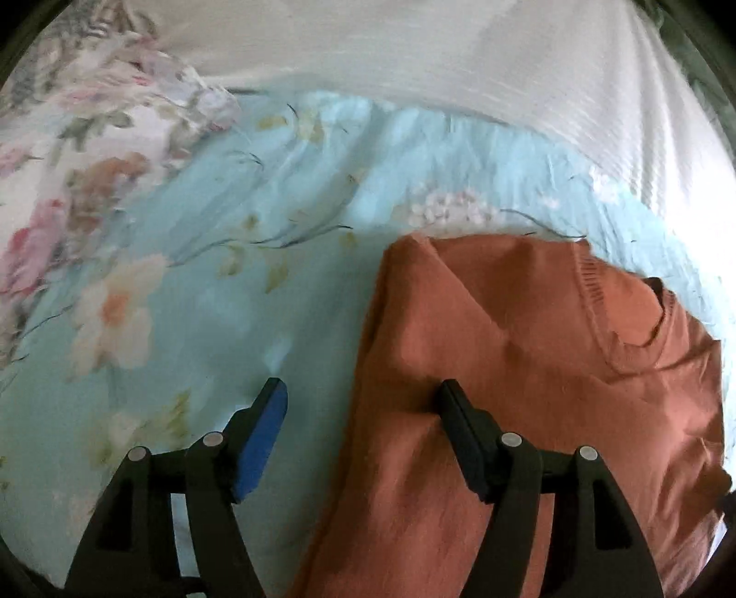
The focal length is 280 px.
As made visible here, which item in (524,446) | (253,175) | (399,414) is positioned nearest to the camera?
(524,446)

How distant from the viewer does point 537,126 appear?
0.225 metres

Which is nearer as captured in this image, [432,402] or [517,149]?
[432,402]

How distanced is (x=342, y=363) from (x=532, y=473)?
0.096 metres

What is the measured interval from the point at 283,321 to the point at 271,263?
37 mm

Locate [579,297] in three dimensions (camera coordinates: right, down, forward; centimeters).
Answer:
(14.7, -0.8, 15.1)

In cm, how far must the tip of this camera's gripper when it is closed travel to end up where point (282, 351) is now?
4.1

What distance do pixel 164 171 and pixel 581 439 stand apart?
14.49 inches

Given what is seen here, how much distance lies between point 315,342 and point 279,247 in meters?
0.062

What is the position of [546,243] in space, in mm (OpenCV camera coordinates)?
(126, -45, 162)

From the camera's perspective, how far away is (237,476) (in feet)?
0.205

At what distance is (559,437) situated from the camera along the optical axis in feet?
0.373

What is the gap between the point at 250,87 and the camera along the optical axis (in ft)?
0.754

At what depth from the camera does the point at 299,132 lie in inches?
8.18

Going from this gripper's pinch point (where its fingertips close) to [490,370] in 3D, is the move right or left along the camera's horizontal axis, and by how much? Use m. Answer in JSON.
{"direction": "right", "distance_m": 0.064}

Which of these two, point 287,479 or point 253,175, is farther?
point 253,175

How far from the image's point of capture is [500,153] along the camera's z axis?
0.214m

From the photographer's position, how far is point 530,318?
0.470ft

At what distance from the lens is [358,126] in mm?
217

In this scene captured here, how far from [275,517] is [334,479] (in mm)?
34

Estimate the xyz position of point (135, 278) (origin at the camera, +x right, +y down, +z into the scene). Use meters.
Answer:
(-0.153, -0.020, 0.146)

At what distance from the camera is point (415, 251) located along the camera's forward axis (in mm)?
134

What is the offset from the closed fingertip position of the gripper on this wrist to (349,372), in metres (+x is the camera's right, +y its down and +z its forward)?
(-0.006, -0.005, 0.001)

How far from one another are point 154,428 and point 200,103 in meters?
0.305

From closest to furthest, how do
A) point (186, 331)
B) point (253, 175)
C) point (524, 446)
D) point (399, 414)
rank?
point (524, 446)
point (399, 414)
point (186, 331)
point (253, 175)

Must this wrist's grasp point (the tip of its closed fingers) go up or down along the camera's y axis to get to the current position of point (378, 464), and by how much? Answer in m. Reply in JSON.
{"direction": "down", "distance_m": 0.024}

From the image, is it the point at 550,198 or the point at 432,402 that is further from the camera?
the point at 550,198
